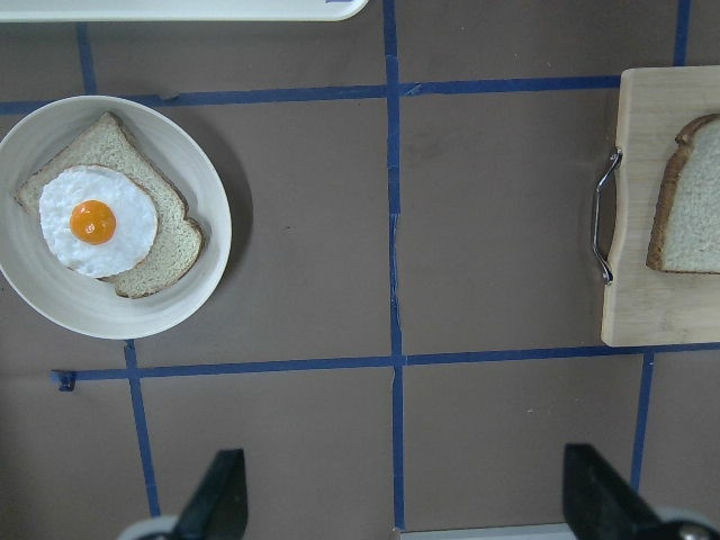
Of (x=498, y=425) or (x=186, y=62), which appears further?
(x=498, y=425)

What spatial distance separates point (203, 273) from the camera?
44.6 cm

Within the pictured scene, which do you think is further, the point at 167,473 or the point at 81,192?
the point at 167,473

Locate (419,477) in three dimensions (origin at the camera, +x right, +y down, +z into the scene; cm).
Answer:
(5.6, 20.4, 51.5)

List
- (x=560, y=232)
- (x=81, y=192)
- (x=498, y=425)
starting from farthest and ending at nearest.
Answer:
1. (x=498, y=425)
2. (x=560, y=232)
3. (x=81, y=192)

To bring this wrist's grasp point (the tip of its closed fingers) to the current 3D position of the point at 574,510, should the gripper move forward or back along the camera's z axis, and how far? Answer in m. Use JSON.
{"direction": "back", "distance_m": 0.022}

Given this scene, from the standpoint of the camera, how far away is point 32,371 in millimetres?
479

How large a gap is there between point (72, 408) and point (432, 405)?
13.31 inches

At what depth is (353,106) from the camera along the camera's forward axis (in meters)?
0.430

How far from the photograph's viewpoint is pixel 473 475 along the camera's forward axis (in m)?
0.516

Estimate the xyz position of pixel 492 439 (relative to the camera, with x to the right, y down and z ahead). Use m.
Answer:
(0.126, 0.164, 0.507)

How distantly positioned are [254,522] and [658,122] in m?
0.520

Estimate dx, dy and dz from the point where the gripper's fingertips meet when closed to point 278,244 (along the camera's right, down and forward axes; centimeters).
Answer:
(-8.5, -8.0, 29.6)

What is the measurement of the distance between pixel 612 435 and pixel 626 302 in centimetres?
14.2

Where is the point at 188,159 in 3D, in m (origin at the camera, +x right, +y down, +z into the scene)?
(-0.140, -0.090, 0.423)

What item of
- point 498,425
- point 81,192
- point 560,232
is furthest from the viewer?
point 498,425

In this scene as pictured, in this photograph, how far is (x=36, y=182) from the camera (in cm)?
42.0

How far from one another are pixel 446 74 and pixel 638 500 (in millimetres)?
375

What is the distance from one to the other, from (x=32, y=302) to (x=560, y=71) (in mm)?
476

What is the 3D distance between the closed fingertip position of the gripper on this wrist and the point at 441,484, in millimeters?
395

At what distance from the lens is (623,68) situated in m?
0.428

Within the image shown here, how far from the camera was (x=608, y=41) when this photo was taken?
0.422m

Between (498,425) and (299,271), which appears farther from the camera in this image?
(498,425)

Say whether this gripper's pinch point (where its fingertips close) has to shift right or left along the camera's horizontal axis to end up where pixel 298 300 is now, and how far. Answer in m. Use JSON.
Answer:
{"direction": "left", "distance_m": 0.069}

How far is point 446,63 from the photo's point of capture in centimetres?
42.3

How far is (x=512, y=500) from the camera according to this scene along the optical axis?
52.4cm

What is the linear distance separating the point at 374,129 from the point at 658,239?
0.839 feet
